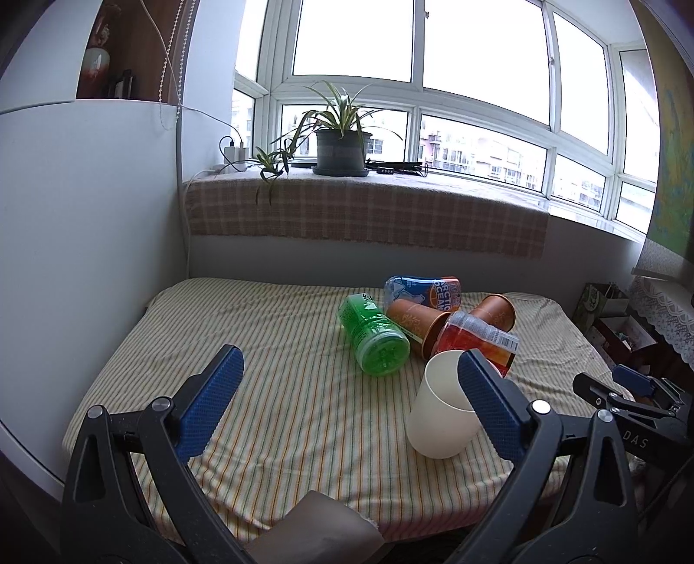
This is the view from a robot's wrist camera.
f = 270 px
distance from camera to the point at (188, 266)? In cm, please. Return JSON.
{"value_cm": 60.7}

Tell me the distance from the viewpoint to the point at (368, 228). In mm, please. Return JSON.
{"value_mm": 574}

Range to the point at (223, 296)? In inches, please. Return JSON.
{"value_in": 17.8}

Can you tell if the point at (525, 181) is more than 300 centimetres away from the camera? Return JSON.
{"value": false}

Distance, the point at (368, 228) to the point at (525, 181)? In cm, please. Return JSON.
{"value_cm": 127.8}

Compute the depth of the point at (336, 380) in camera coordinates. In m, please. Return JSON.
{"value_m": 0.308}

